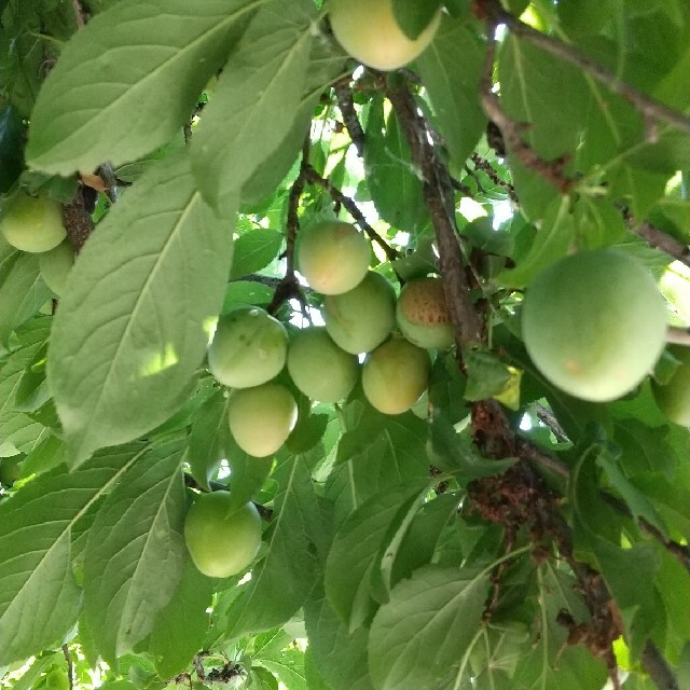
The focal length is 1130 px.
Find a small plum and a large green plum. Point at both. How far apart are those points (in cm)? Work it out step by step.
Small plum: pixel (321, 366), depth ≈ 40.3 cm
Large green plum: pixel (594, 323), depth ≈ 30.3 cm
Offset across the image ≈ 7.7 cm
Depth offset = 40.3 − 30.3 = 10.0 cm
Straight-line distance = √(offset across the image² + depth offset²) = √(7.7² + 10.0²) = 12.6 cm
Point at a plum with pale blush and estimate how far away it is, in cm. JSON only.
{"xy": [222, 534], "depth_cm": 42.7}
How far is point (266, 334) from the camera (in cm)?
40.2
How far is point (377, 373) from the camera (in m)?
0.39
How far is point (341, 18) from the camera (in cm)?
33.6
